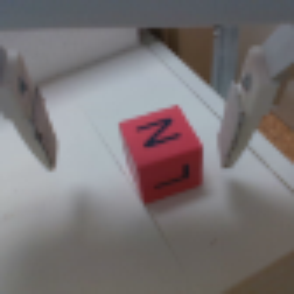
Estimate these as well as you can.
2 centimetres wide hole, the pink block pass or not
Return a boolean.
False

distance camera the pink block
17.8 centimetres

